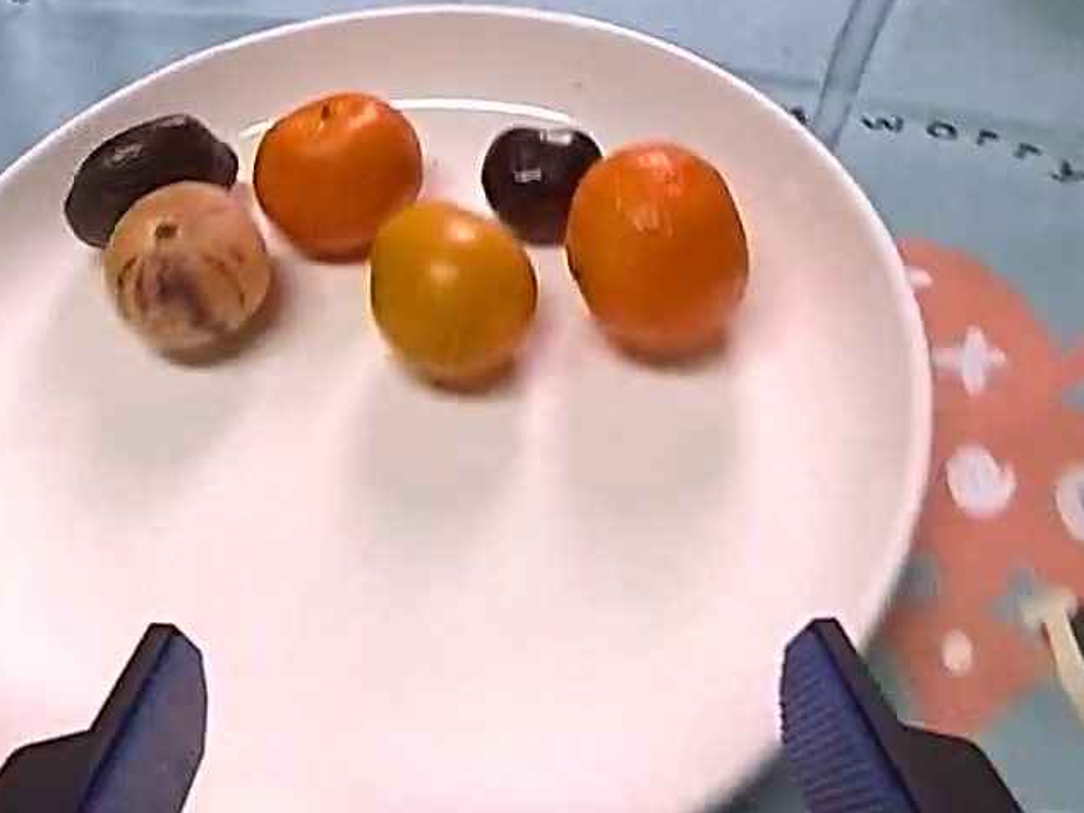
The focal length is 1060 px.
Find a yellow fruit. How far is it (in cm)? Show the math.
Position in the image: (451, 294)
Opposite edges: (370, 262), (530, 332)
Apparent span = sqrt((530 - 370)^2 + (332 - 262)^2) = 175 px
Real span: about 4.1 cm
Distance from the camera = focal length * real span / apparent span = 1060 * 4.1 / 175 = 24.8 cm
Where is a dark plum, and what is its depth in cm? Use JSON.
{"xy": [541, 177], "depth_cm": 26.7}
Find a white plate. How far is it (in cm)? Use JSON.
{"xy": [340, 590], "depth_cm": 22.4}
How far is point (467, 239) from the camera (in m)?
0.236
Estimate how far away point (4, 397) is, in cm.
26.3
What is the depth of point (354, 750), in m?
0.200
